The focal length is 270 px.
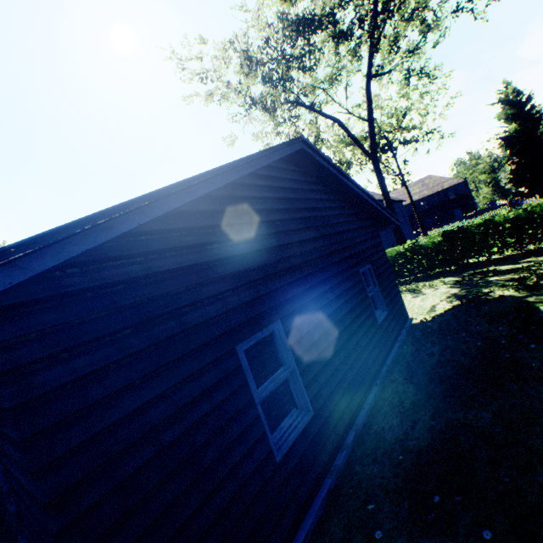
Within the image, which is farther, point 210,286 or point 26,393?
point 210,286

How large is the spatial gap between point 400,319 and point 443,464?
6.12 meters

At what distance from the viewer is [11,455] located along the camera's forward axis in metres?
2.38

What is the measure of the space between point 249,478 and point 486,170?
9417 centimetres

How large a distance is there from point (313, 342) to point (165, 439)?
2.92m

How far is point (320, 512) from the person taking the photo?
146 inches

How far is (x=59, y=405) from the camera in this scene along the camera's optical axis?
210 centimetres

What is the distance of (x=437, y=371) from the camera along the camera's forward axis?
211 inches

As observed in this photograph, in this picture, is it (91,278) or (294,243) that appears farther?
(294,243)

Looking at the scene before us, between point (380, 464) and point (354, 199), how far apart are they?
21.9 ft

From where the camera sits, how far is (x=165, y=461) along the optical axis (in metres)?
2.54

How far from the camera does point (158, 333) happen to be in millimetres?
2828

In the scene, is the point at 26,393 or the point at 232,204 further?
the point at 232,204

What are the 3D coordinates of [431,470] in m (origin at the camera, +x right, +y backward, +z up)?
(1.99, -3.38, -2.48)

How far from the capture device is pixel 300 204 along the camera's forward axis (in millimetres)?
6004

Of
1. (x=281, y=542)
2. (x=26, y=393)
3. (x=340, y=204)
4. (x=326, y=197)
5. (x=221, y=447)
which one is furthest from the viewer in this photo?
(x=340, y=204)

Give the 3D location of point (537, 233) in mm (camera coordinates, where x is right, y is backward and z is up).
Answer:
(10754, -10977, 1526)

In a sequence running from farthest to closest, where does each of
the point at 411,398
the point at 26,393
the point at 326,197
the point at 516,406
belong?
the point at 326,197
the point at 411,398
the point at 516,406
the point at 26,393

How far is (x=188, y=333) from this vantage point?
3.09 m

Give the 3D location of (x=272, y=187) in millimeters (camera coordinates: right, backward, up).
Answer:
(25, -5312, 1635)

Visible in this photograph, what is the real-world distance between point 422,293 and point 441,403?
25.2 feet

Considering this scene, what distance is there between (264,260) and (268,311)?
863 mm

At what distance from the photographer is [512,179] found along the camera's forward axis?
27.1 meters
